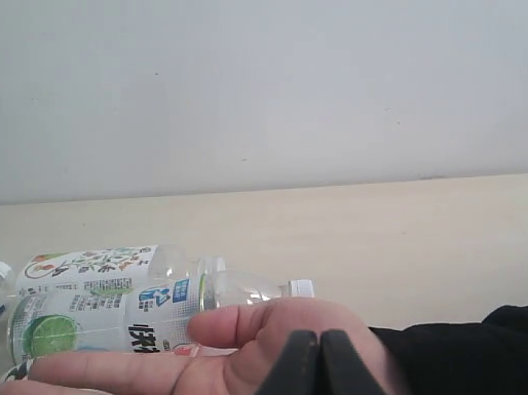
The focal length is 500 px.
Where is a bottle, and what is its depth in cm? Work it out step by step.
Pixel: (108, 271)
Endpoints: (16, 277), (223, 262)
Span in the image = sqrt((223 - 16)^2 + (277 - 262)^2) = 208 px
Physical span: about 17.3 cm
Distance from the camera = focal length * physical span / span in the image = 500 * 17.3 / 208 = 41.6 cm
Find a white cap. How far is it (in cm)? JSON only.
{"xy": [300, 287], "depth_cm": 40.3}
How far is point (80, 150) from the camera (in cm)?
68.3
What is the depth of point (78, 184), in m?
0.710
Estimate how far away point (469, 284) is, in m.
0.482
